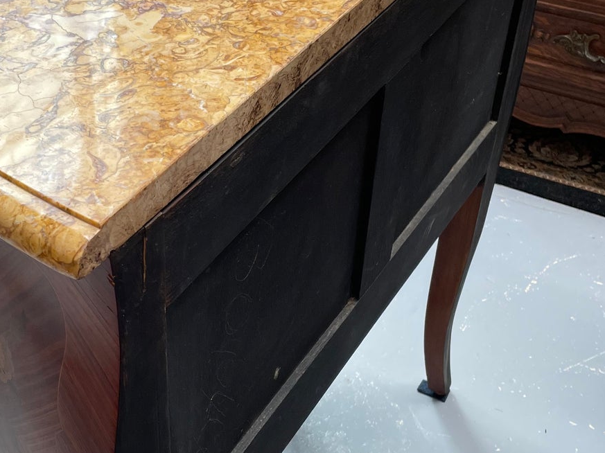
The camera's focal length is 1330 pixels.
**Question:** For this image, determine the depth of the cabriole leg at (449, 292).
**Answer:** Approximately 1.93 m.

